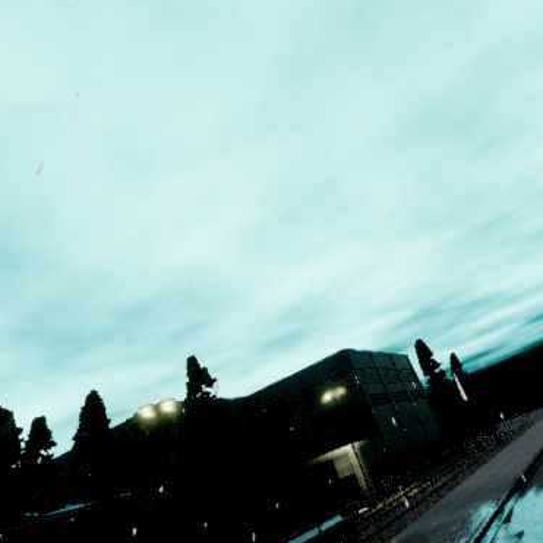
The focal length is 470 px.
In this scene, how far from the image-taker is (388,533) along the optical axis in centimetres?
2739

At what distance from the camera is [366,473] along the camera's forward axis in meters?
48.4

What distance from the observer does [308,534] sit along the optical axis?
891 inches

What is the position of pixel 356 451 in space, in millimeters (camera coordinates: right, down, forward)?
(8079, 16926, 48896)

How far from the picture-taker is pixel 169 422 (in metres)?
42.9

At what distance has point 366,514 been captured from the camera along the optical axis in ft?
131

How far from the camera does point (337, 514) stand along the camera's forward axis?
83.5 ft

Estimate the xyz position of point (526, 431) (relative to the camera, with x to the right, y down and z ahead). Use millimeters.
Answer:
(35046, 21248, 70175)

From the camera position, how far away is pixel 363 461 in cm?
4907

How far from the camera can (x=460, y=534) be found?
20404 millimetres

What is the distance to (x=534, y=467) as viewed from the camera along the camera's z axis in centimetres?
3259
